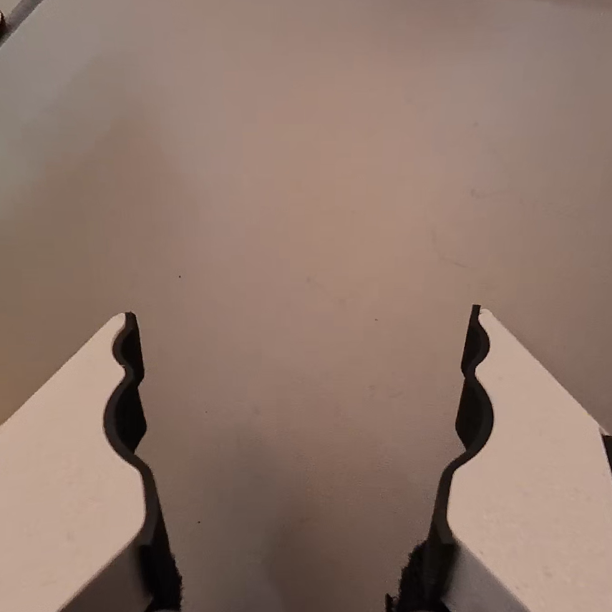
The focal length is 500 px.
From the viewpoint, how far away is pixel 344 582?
14.8 cm

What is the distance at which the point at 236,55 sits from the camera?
0.288 metres

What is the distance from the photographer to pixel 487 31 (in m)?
0.239

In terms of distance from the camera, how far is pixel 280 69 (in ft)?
0.890

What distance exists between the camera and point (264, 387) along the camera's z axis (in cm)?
18.9

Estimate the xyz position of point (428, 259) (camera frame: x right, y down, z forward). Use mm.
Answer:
(47, -16, 193)

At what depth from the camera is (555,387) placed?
0.097 meters

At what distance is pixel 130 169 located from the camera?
272 mm

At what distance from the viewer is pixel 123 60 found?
321 mm

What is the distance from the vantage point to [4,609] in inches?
2.31
